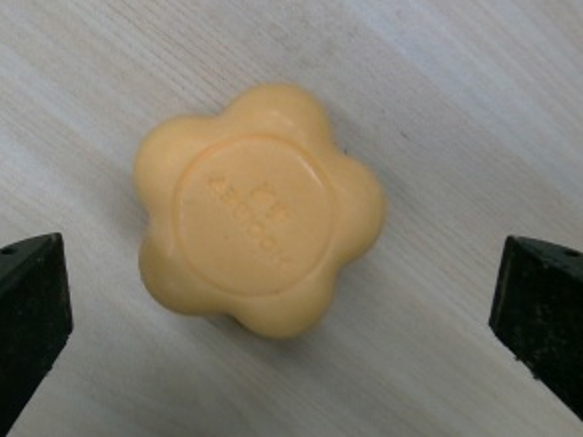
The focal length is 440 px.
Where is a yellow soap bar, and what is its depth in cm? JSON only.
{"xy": [267, 205], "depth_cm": 10.3}
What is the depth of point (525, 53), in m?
0.134
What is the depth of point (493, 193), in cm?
13.9
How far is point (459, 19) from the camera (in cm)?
13.2
